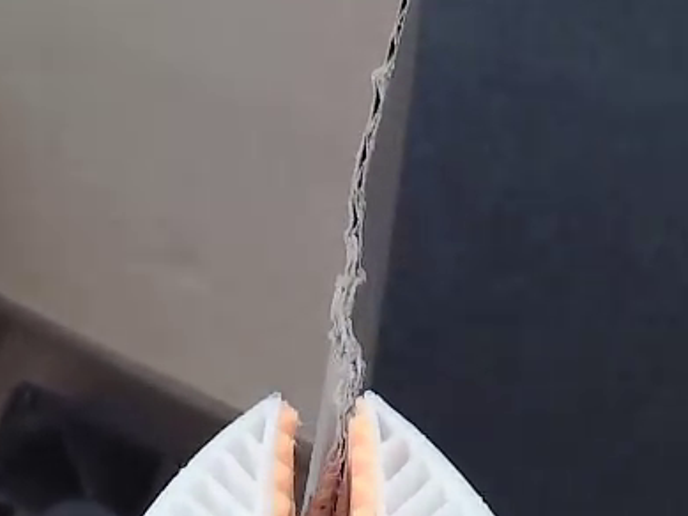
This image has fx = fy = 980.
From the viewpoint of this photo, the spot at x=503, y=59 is 14.1 inches away.
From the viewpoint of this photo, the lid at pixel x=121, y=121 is 8.1 inches away.
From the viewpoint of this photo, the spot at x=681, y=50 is 13.7 inches away.
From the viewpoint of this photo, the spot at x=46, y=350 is 13.5 inches away.
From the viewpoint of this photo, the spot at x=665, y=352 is 12.1 inches away.
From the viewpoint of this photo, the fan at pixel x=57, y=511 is 11.4 inches away.
